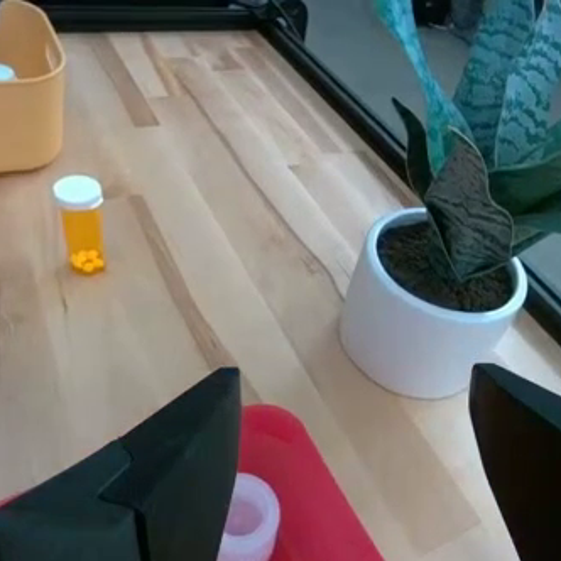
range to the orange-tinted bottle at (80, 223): 32.8 cm.
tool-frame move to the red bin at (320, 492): Left 1.0 cm, down 9.2 cm, forward 8.2 cm.
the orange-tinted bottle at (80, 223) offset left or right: Left 15.2 cm.
